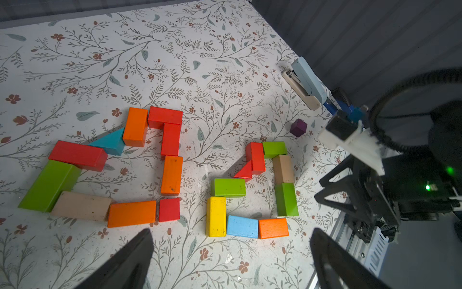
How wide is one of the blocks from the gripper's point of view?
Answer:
It's about 2.9 cm across.
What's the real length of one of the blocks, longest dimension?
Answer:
Around 6.0 cm, longest side.
